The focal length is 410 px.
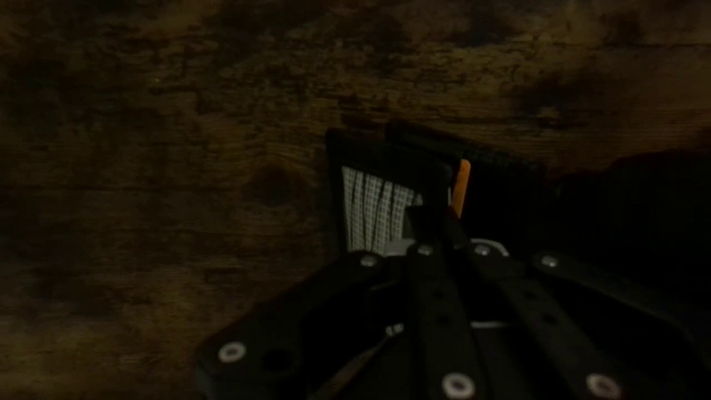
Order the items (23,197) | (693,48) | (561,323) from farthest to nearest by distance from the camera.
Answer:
(23,197) → (693,48) → (561,323)

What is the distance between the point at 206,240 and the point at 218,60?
0.110 meters

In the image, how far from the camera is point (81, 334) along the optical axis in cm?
28.2

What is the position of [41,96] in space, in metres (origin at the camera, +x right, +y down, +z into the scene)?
(-0.173, -0.057, 0.224)

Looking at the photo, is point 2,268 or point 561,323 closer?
point 561,323

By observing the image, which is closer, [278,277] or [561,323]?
[561,323]

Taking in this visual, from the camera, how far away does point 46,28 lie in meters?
0.212

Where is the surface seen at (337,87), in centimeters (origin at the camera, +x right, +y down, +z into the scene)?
(-1.1, -6.2, 22.3)

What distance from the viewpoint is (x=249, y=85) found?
0.223 m

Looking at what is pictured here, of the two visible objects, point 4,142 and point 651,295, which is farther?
point 4,142

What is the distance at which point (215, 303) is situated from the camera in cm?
27.4

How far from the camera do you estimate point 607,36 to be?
215 mm

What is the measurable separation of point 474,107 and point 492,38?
0.037 meters

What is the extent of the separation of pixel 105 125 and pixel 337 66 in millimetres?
135

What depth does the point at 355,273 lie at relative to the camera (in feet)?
0.369

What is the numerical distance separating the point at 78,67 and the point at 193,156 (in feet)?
0.242

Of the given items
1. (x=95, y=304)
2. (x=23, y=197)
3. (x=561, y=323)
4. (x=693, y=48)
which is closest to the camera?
(x=561, y=323)

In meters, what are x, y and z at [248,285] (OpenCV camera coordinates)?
(-0.072, 0.056, 0.270)

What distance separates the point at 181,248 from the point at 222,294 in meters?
0.041

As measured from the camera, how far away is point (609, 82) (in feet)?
0.735

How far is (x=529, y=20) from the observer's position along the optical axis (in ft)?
0.695

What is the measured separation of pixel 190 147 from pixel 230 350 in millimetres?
177

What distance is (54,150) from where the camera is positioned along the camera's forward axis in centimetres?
23.5
